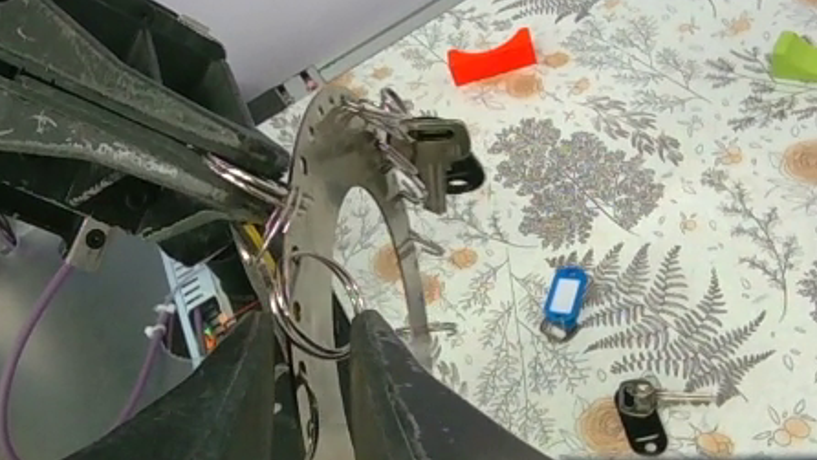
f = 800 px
**Give the straight-line distance between the loose blue-tagged key at <566, 297> and the tool tip. Give it in cm. Digits only.**
43

**What's the left-right separation from the fingertips to the loose black-tagged key at <640, 407>, in cm?**
right 20

**Tell me whether the jaws would still fall short of the loose black-tagged key at <640, 407> once pushed 6 centimetres along their axis. Yes or no?**
Yes.

